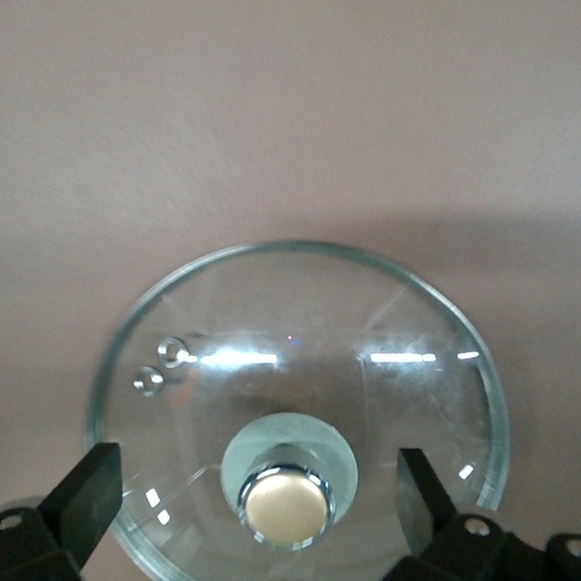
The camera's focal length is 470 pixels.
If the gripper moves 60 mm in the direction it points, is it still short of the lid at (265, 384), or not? yes
